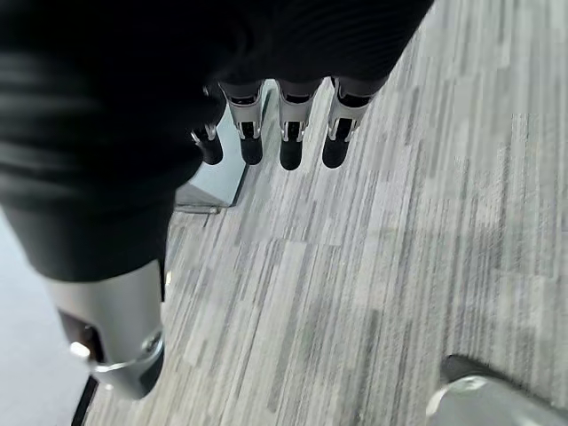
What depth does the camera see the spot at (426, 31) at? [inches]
about 30.4 in

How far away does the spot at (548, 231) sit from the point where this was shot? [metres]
about 0.481 m

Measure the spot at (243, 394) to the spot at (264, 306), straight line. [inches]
about 9.2 in

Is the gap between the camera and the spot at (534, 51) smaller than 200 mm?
no

